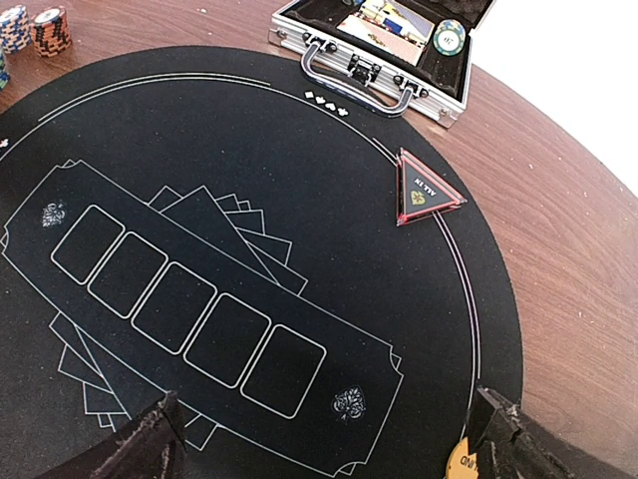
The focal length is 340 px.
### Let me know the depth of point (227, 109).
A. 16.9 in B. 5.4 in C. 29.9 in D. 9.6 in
D.

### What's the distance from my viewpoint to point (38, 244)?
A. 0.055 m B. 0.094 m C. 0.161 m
C.

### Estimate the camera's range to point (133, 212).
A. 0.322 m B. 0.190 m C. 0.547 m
B.

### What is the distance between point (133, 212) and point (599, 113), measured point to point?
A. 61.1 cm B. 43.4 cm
A.

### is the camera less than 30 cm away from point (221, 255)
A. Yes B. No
A.

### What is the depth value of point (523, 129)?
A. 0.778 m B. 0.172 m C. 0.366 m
C.

